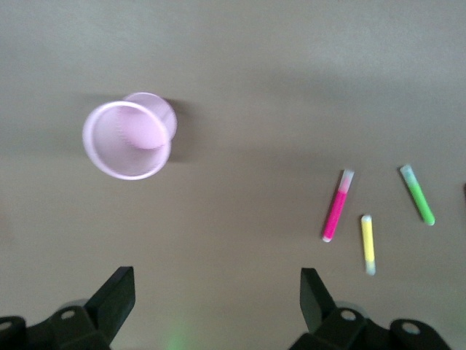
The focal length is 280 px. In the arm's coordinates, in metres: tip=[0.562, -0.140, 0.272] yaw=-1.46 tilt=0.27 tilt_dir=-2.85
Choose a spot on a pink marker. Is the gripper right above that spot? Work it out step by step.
Pink marker: pixel (337, 207)
Going straight down, the gripper lands at: (218, 156)
Offset right in the picture ~ 0.188 m
Offset up in the picture ~ -0.090 m
Picture right, in the arm's axes = (cos(yaw), sin(yaw)) = (cos(-1.46), sin(-1.46)) = (0.111, -0.994)
Picture up, in the arm's axes = (-sin(yaw), cos(yaw)) = (0.994, 0.111)
Move = offset right * picture right + offset up * picture up = 0.188 * (0.111, -0.994) + (-0.090) * (0.994, 0.111) = (-0.069, -0.197) m
New position = tip + move = (0.562, -0.140) + (-0.069, -0.197) = (0.493, -0.337) m
Distance to move = sqrt((-0.069)**2 + (-0.197)**2) = 0.209 m
Lined up (within 0.02 m)? 0.209 >= 0.02, so no
